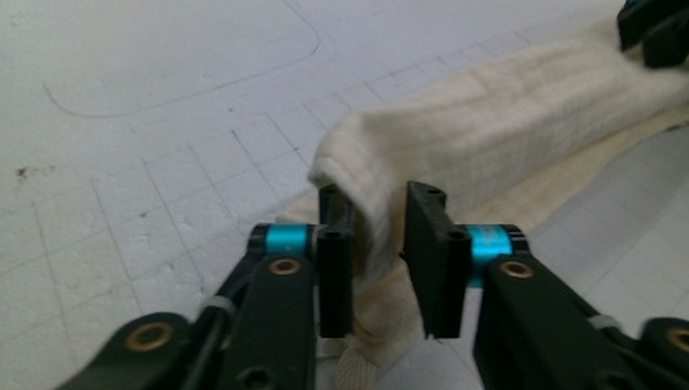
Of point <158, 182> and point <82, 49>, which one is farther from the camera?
It's point <82, 49>.
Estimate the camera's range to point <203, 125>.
Roughly 16.3 centimetres.
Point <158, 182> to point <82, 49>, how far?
Close to 10.3 centimetres.
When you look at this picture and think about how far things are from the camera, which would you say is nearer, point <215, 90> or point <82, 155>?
Point <82, 155>.
